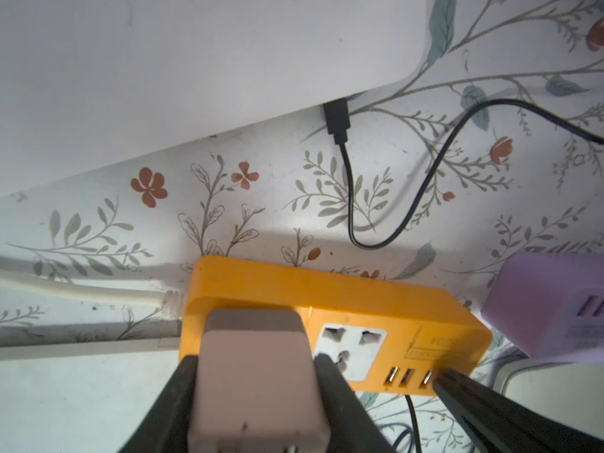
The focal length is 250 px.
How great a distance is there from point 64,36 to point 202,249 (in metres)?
0.09

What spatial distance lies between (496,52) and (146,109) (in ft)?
0.46

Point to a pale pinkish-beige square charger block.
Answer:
(255, 392)

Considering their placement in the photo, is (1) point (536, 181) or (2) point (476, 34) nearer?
(2) point (476, 34)

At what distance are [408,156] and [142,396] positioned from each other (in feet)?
0.63

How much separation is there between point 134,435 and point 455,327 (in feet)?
0.44

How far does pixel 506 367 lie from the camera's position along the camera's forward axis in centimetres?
19.9

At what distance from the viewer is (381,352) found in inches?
5.07

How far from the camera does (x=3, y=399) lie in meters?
0.12

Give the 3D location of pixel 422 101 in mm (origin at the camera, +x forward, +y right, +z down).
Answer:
(118, 50, -50)

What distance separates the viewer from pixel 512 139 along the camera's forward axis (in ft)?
0.44

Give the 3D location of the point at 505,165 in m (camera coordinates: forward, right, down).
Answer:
(0.138, 0.095, -0.027)

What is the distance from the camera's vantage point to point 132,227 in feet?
0.36

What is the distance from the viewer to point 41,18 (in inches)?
2.70

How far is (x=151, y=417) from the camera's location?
2.42 inches

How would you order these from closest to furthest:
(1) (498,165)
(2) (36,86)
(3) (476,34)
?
(2) (36,86) < (3) (476,34) < (1) (498,165)

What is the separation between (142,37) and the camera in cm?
7.7

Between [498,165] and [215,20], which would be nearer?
[215,20]
